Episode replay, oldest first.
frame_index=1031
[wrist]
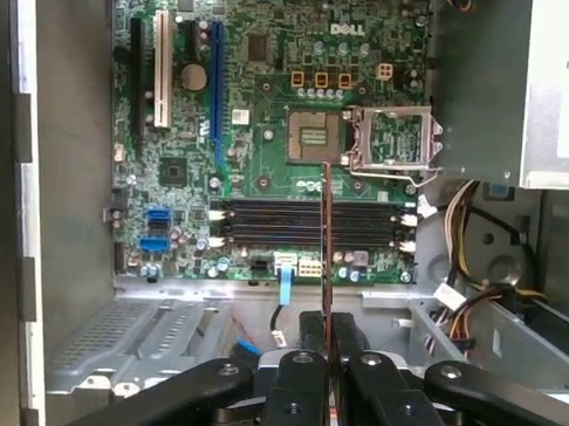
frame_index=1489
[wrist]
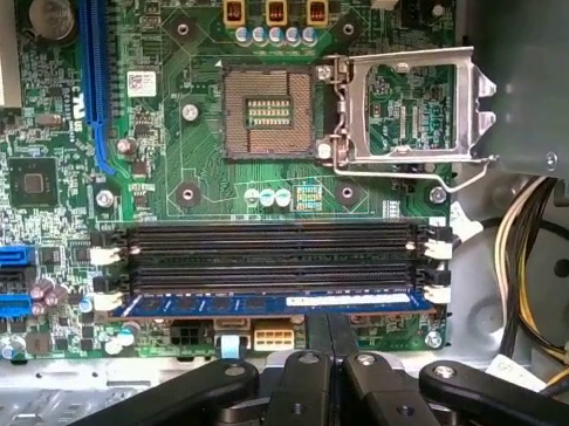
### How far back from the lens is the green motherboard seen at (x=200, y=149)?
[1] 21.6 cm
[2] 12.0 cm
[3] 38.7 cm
1

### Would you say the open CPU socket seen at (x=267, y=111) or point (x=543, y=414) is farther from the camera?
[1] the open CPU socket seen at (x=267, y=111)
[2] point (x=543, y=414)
1

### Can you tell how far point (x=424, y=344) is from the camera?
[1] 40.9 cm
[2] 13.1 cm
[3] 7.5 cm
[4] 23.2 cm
4

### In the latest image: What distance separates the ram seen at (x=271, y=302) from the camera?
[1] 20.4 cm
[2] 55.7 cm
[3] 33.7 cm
1

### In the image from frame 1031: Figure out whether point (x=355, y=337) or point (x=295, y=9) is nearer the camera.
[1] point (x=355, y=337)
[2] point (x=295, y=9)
1

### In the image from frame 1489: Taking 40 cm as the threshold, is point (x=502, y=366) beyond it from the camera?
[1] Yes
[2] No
2

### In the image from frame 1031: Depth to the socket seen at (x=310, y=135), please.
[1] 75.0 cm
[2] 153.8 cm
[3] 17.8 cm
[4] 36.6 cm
4

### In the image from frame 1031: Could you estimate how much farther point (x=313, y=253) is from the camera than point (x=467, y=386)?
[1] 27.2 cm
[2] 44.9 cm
1

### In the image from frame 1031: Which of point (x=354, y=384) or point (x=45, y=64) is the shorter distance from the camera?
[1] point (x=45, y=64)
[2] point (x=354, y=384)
2

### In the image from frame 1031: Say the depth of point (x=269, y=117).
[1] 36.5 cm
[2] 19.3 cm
1

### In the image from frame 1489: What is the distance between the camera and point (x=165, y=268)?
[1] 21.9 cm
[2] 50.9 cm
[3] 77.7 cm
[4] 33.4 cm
1

